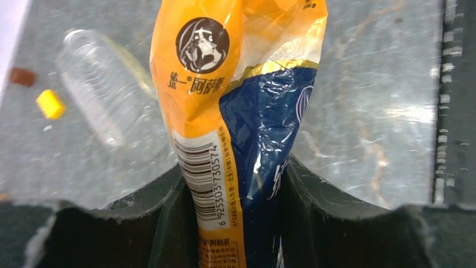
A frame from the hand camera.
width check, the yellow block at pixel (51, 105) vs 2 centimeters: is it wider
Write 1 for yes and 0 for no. 1
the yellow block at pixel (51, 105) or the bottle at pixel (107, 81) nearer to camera bottle
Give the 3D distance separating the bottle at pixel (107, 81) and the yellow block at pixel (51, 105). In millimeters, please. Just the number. 182
